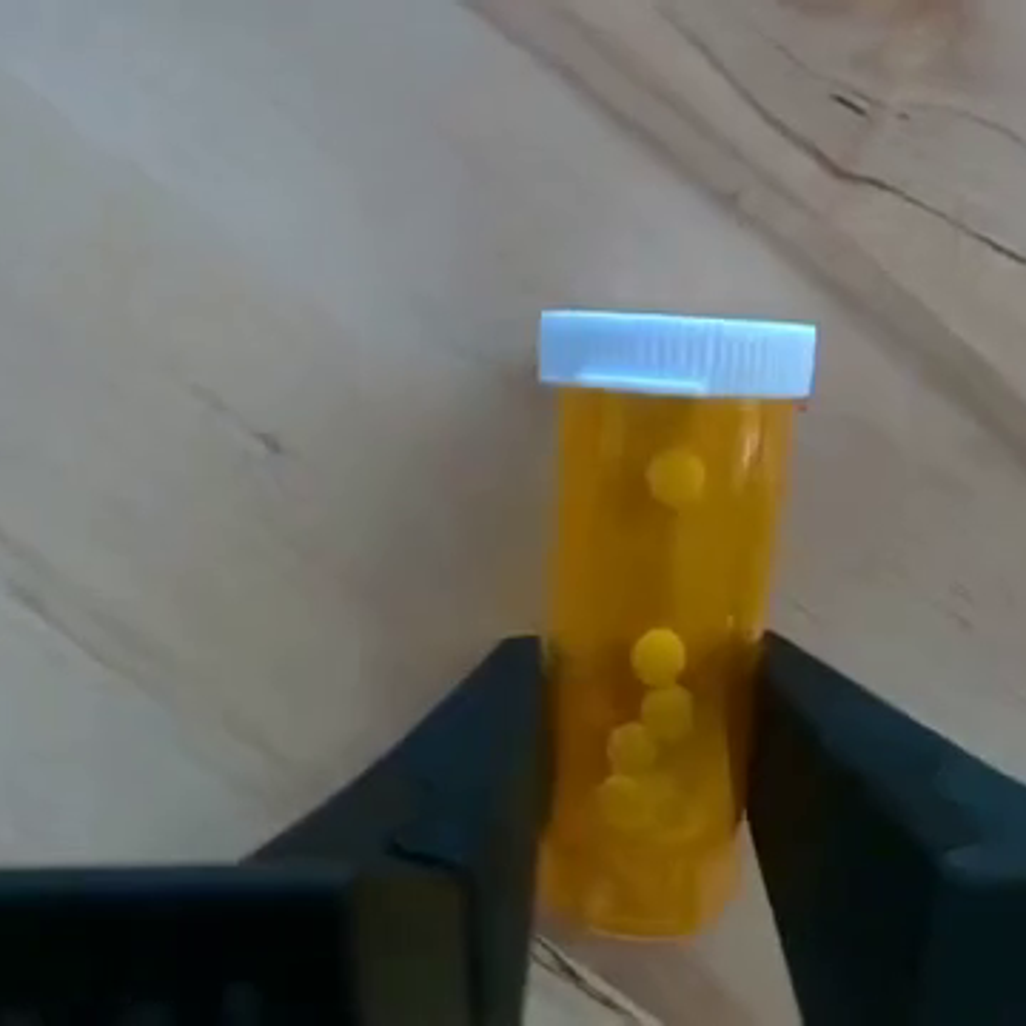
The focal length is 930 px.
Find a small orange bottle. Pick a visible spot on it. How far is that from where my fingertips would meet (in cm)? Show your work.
Where the fingertips would meet: pixel (651, 673), depth ≈ 10.9 cm
Small orange bottle: pixel (685, 386), depth ≈ 8.6 cm
Ahead = object depth - fingertip depth = 8.6 - 10.9 = -2.3 cm
Right of the fingertips ≈ 0.1 cm
Down from the fingertips ≈ -3.1 cm
Distance = √(ahead² + right² + down²) = √((-2.3)² + 0.1² + (-3.1)²) = 3.9 cm
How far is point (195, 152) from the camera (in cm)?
9.6
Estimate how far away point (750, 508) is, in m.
0.091
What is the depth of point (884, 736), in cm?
7.7
